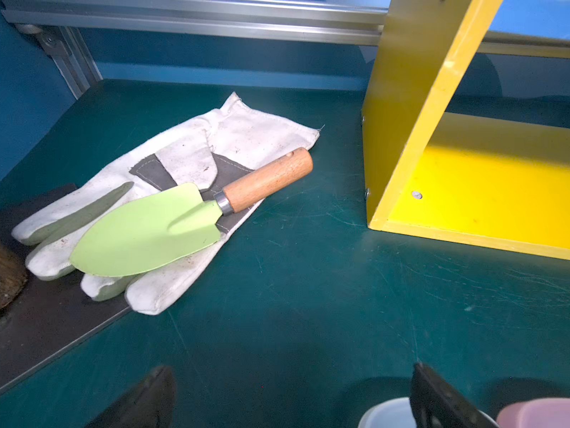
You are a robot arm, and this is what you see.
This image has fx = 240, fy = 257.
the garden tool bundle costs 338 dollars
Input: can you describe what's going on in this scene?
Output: a light green trowel with a wooden handle is lying on top of a white work glove on a dark green surface. there's a yellow shelf-like box on the right and a dark flat board on the left. the tops of a pale round item and a pink one peek in at the bottom edge.
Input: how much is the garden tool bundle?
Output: 338 dollars
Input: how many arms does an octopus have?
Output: eight
Input: Which one's further back, the surface at (146, 310) or the green trowel near (148, 229)?
Output: The farther one is the green trowel near (148, 229).
Input: What's the camera depth reading for the white glove near (185, 156)?
Output: It's roughly 24.0 centimeters from the lens.
Input: Is the surface at (100, 210) more in the foreground than the spot near (566, 411)? True or false?
Output: False
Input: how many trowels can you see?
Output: just one
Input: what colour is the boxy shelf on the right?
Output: yellow
